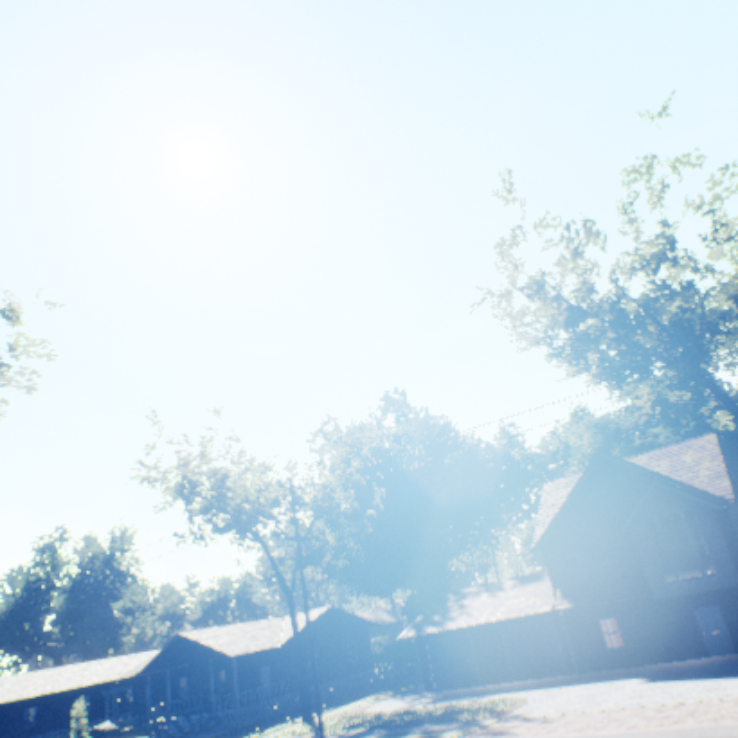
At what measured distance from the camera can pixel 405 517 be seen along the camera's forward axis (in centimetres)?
6404

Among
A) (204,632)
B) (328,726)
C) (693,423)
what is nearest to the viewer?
(328,726)

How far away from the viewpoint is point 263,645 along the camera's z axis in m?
41.8

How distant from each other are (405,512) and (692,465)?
36.6m

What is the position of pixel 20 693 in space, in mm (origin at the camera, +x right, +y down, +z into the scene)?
(-31903, 30207, 53687)

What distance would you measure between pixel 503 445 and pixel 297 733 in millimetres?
43389

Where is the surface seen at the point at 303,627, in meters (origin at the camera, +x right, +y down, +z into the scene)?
(-5.05, 20.47, 44.66)

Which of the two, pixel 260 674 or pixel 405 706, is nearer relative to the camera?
pixel 405 706

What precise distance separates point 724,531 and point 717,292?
50.4ft

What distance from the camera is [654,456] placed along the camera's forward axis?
34.9 m

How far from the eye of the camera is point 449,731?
73.3ft

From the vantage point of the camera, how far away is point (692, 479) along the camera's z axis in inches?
1215

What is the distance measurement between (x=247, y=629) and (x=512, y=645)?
73.4ft

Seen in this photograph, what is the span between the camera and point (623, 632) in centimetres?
2963

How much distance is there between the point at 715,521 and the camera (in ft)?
89.7

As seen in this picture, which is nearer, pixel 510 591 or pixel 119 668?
pixel 510 591

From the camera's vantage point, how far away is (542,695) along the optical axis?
2626 centimetres

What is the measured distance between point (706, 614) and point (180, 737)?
113ft

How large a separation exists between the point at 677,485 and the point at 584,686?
11276mm

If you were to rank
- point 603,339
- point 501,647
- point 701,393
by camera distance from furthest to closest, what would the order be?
point 701,393 > point 501,647 > point 603,339

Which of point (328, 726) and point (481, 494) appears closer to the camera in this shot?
point (328, 726)

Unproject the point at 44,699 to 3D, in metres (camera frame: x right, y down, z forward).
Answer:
(-30.63, 31.61, 55.13)

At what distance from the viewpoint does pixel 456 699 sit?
30.5 metres
